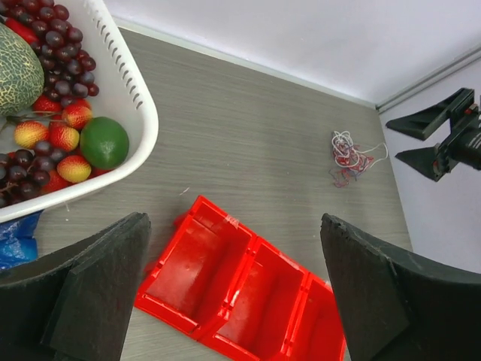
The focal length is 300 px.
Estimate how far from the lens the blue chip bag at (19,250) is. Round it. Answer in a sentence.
The depth of the blue chip bag at (19,250) is 36 cm.
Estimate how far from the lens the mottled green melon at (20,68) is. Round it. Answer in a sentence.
The depth of the mottled green melon at (20,68) is 36 cm.
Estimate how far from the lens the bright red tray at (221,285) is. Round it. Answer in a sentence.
The depth of the bright red tray at (221,285) is 46 cm.
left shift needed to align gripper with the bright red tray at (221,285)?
Yes.
